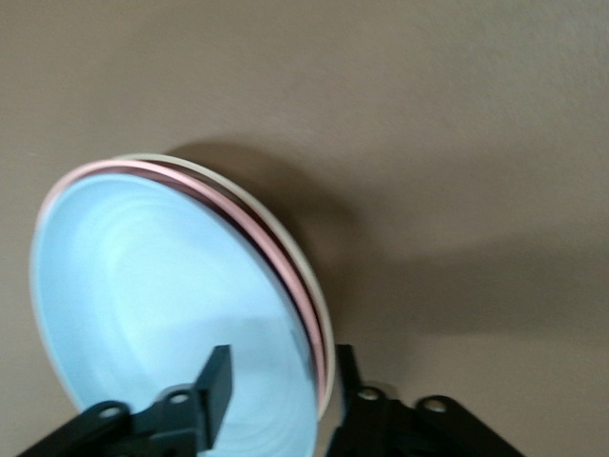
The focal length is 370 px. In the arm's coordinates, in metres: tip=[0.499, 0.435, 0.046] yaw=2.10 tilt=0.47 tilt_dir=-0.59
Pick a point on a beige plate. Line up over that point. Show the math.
Beige plate: pixel (325, 321)
Going straight down, the gripper lands at: (297, 344)
Error right in the image ≈ 0.014 m
Error up in the image ≈ 0.016 m
Image right, in the arm's axes = (cos(yaw), sin(yaw)) = (cos(2.10), sin(2.10)) = (-0.505, 0.863)
Image up, in the arm's axes = (-sin(yaw), cos(yaw)) = (-0.863, -0.505)
Move = error right × image right + error up × image up = 0.014 × (-0.505, 0.863) + 0.016 × (-0.863, -0.505) = (-0.021, 0.004) m
Target = tip + move = (0.499, 0.435) + (-0.021, 0.004) = (0.478, 0.439) m
Length of the move = √((-0.021)² + 0.004²) = 0.021 m
Already lined up (within 0.02 m)? 0.021 ≥ 0.02, so no
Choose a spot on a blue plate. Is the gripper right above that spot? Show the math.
Blue plate: pixel (162, 294)
Going straight down, the gripper lands at: (297, 344)
Error right in the image ≈ -0.091 m
Error up in the image ≈ 0.006 m
Image right, in the arm's axes = (cos(yaw), sin(yaw)) = (cos(2.10), sin(2.10)) = (-0.505, 0.863)
Image up, in the arm's axes = (-sin(yaw), cos(yaw)) = (-0.863, -0.505)
Move = error right × image right + error up × image up = -0.091 × (-0.505, 0.863) + 0.006 × (-0.863, -0.505) = (0.041, -0.082) m
Target = tip + move = (0.499, 0.435) + (0.041, -0.082) = (0.540, 0.353) m
Length of the move = √(0.041² + (-0.082)²) = 0.092 m
Lined up (within 0.02 m)? 0.092 ≥ 0.02, so no
